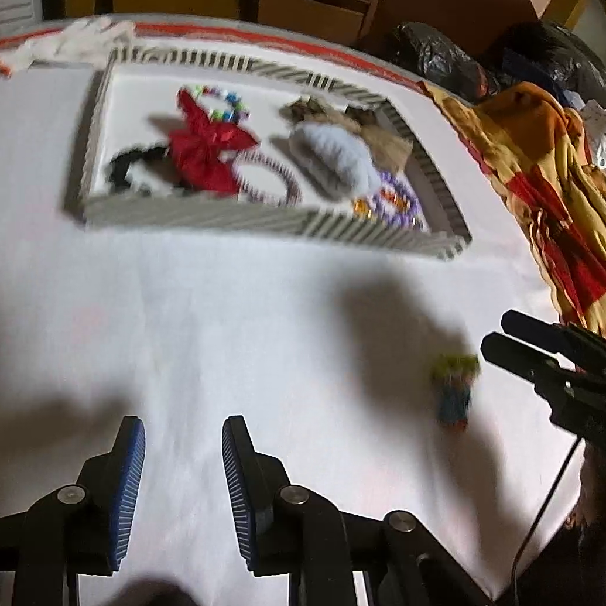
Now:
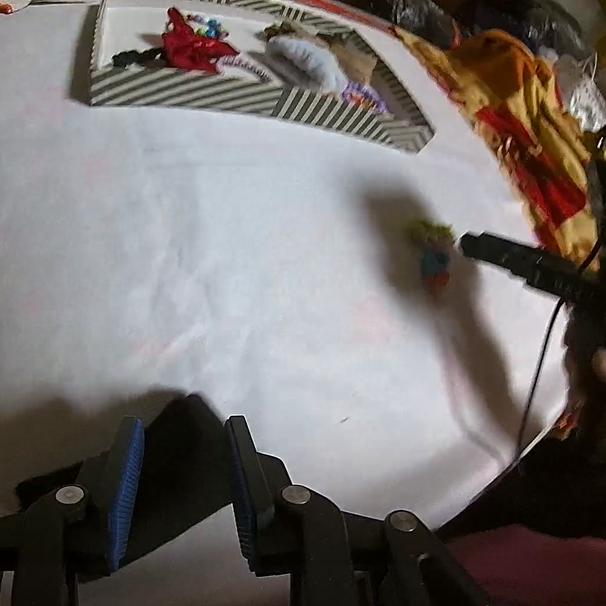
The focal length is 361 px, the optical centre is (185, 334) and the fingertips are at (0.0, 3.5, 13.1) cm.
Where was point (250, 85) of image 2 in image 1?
[268, 213]
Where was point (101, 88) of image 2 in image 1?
[97, 211]
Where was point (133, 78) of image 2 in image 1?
[134, 203]
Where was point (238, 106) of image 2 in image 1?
[253, 227]
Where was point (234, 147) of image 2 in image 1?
[244, 291]
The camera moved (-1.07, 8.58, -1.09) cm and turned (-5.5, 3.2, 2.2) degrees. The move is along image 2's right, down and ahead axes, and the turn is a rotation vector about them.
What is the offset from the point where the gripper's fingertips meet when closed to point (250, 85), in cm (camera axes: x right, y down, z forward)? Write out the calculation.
Same point in image 1: (268, 213)
Lens distortion: too large to triangulate
Depth by eye ≈ 22.2 cm
Right of the camera ≈ 4.9 cm
Down from the camera ≈ -18.9 cm
From the fingertips = (right, down, depth) - fingertips = (4.9, -18.9, 22.2) - (0.0, 3.5, 13.1) = (4.9, -22.4, 9.1) cm
Between the fingers? no
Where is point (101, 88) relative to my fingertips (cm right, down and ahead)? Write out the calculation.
Same point in image 1: (97, 211)
Lens distortion: too large to triangulate
Depth by eye ≈ 21.5 cm
Right of the camera ≈ -6.2 cm
Down from the camera ≈ -18.1 cm
From the fingertips = (right, down, depth) - fingertips = (-6.2, -18.1, 21.5) - (0.0, 3.5, 13.1) = (-6.2, -21.6, 8.4) cm
Between the fingers? no
